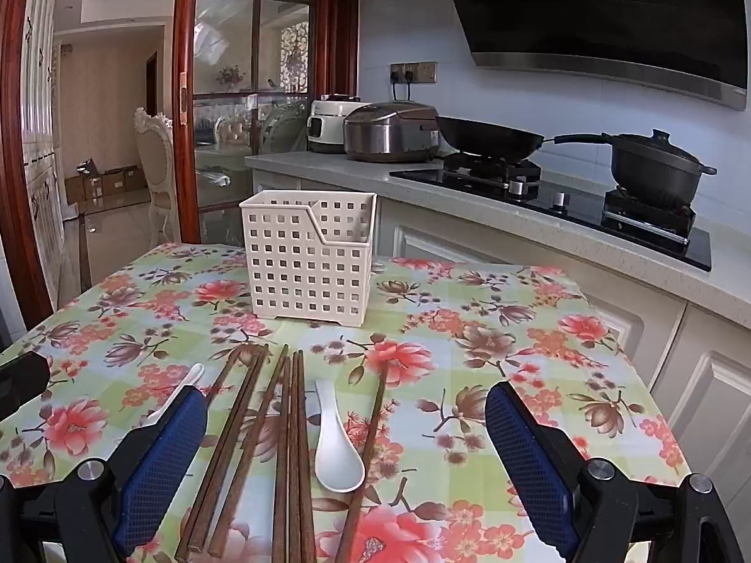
1. If only the left half of the picture were kept, would the part of the black pot at column 657, row 172 be cropped out?
Yes.
2. Suppose a robot drags the black pot at column 657, row 172 a little to the left. Relative to the image, is that away from the centre or toward the centre?
Toward the centre.
